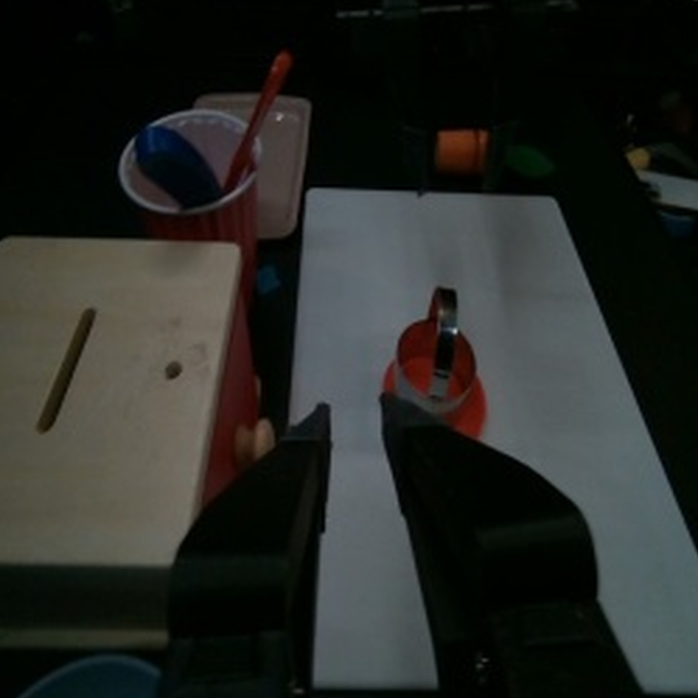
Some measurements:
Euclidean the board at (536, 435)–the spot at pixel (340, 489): 5.7 inches.
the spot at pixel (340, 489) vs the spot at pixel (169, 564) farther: The spot at pixel (340, 489).
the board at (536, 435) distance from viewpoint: 12.5 inches.
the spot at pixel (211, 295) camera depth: 9.2 inches.
